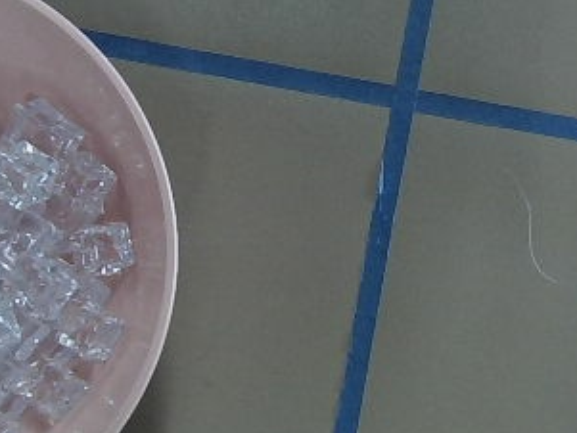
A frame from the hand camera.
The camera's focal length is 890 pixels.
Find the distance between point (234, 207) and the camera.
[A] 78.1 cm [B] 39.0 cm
[B] 39.0 cm
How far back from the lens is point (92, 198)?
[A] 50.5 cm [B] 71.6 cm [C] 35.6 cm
[C] 35.6 cm
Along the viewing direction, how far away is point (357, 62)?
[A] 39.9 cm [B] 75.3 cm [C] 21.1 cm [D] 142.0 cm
[A] 39.9 cm
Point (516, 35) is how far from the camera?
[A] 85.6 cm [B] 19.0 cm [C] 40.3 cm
[C] 40.3 cm
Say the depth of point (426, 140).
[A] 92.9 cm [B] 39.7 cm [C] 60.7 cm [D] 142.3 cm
[B] 39.7 cm
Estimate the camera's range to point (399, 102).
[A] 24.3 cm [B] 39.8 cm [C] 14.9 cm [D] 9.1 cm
[B] 39.8 cm
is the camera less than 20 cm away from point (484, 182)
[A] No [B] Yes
[A] No
